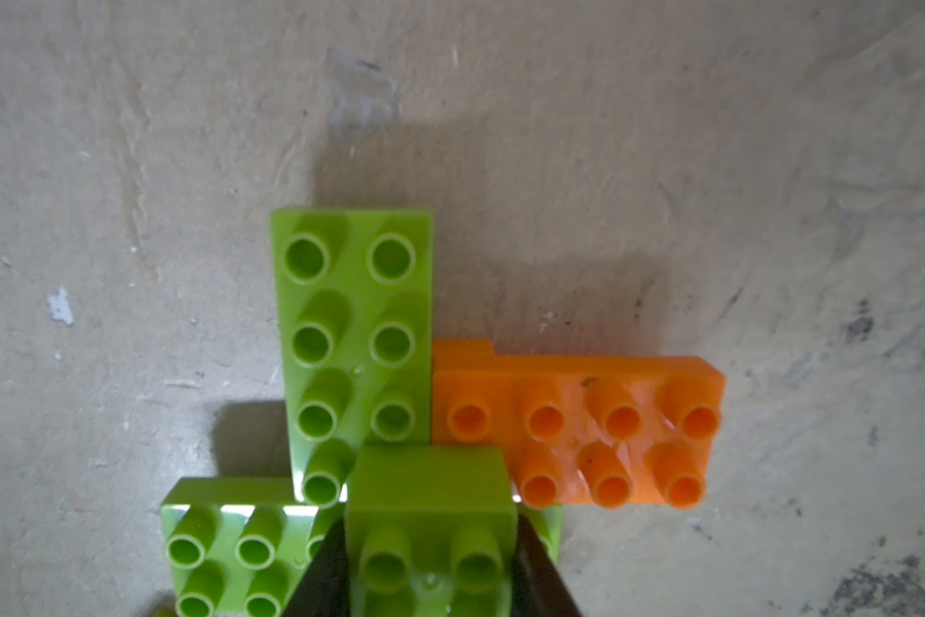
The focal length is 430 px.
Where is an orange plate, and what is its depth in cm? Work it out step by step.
Location: (574, 426)
Endpoints: (432, 417), (713, 440)
Size in pixels = √((713 - 432)² + (440 - 417)²) = 282 px
Actual size ≈ 6.4 cm
Depth = focal length · actual size / size in pixels = 430 · 6.4 / 282 = 9.8 cm
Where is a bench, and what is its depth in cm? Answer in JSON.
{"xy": [13, 115], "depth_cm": 9.1}
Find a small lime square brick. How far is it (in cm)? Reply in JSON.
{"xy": [430, 552], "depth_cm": 8.0}
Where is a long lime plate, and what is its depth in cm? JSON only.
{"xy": [355, 340], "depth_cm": 8.8}
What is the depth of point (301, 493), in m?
0.097
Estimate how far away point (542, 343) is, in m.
0.113
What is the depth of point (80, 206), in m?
0.098
